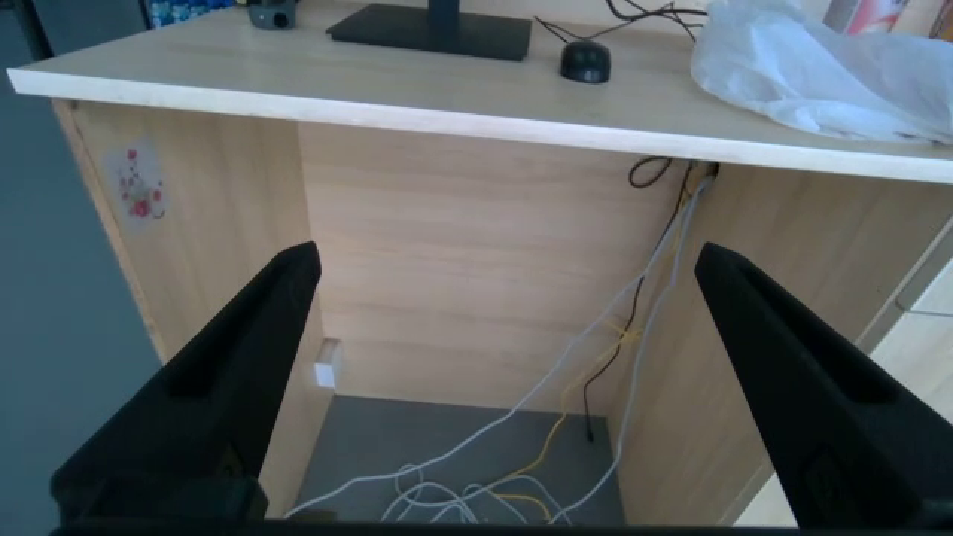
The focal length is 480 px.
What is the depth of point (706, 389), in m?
0.802
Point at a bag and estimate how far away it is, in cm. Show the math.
Pixel: (834, 67)
Endpoints: (813, 133), (838, 34)
Apparent size = √((838 − 813)² + (133 − 34)²) = 102 px
True size ≈ 8.0 cm
Distance = focal length × true size / apparent size = 480 × 8.0 / 102 = 37.6 cm
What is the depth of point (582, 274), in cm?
100.5
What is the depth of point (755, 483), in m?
0.662
